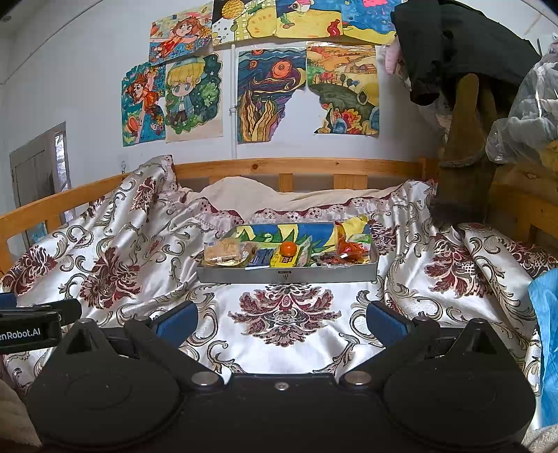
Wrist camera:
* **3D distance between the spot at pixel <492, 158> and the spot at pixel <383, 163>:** 20.5 inches
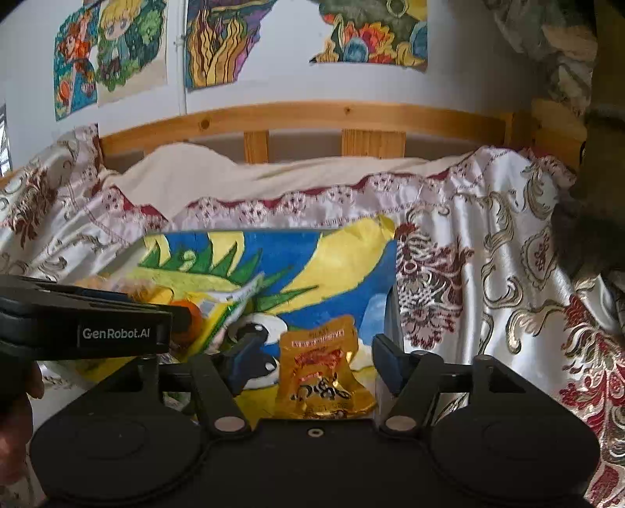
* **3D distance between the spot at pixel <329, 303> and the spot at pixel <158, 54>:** 27.8 inches
